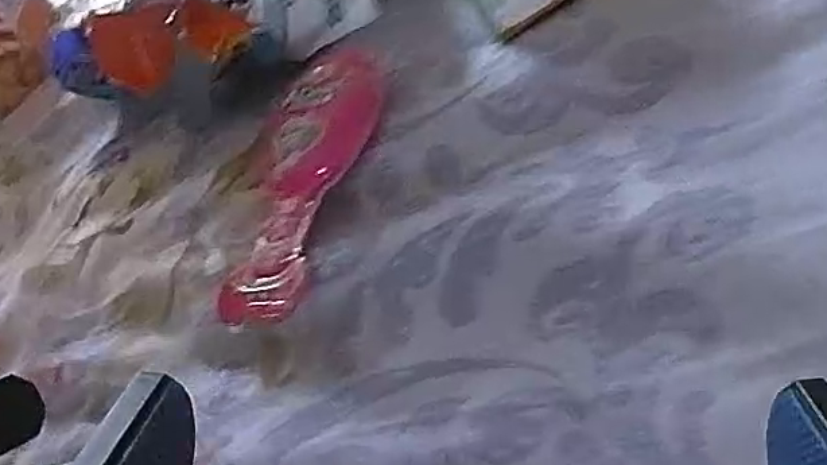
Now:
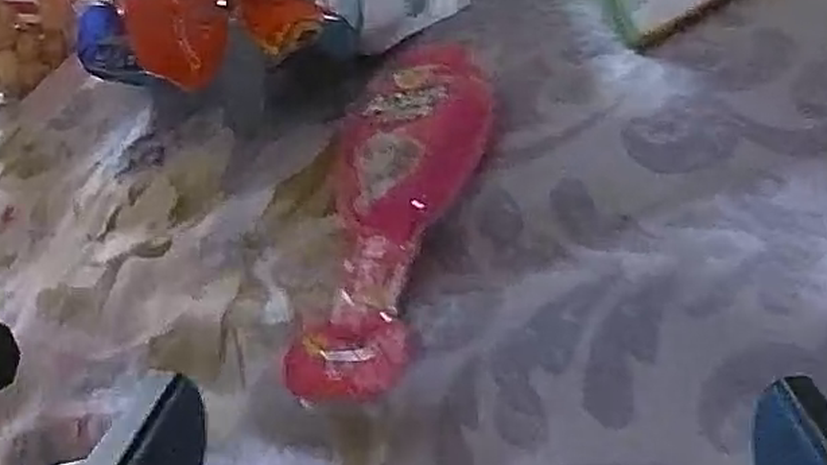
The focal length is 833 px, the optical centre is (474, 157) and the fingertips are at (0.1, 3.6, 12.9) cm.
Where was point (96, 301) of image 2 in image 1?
[71, 273]
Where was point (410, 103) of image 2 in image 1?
[317, 93]
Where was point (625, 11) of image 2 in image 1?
[490, 11]
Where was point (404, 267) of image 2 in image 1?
[309, 218]
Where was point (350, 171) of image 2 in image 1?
[269, 149]
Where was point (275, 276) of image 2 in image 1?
[214, 239]
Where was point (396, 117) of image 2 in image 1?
[306, 105]
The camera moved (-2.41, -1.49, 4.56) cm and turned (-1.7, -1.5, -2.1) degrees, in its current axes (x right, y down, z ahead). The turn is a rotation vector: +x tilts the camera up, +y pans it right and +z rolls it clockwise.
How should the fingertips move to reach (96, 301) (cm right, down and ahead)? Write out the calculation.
Same point in image 1: (71, 273)
Lens distortion: large, but it mostly cancels out here
With the camera's turn undone = (71, 273) rotated by (1.7, 1.5, 2.1) degrees = (95, 232)
Parallax in y = 232 - 301 = -69 px
Pixels from centre = 232 - 157 = 75 px
Depth = (focal length * move down - pixels from centre * move ahead) / parallax = (833 * (-1.49) - 75 * 4.56) / (-69) = (-1241.17 - 342) / (-69) = -1583.17 / (-69) = 22.9 cm
Right of the camera ≈ -11.4 cm
Down from the camera ≈ 4.3 cm
From the fingertips = (right, down, depth) - fingertips = (-11.4, 4.3, 22.9) - (0.1, 3.6, 12.9) = (-11.5, 0.7, 10.0) cm
Is that point where the fingertips would close? no
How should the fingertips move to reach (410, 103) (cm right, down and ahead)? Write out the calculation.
Same point in image 1: (317, 93)
Lens distortion: small
With the camera's turn undone = (317, 93) rotated by (1.7, 1.5, 2.1) degrees = (342, 63)
Parallax in x = 342 - 410 = -68 px
Pixels from centre = 342 - 474 = -132 px
Depth = (focal length * move right - pixels from centre * move ahead) / parallax = (833 * (-2.41) - (-132) * 4.56) / (-68) = (-2007.53 - (-601.92)) / (-68) = -1405.61 / (-68) = 20.7 cm
Right of the camera = (x - centre x) * depth / focal length = (410 - 474) * 20.7 / 833 = -1.6 cm
Down from the camera = (y - centre y) * depth / focal length = (103 - 157) * 20.7 / 833 = -1.3 cm
From the fingertips = (right, down, depth) - fingertips = (-1.6, -1.3, 20.7) - (0.1, 3.6, 12.9) = (-1.7, -4.9, 7.8) cm
Is that point where the fingertips would close? no
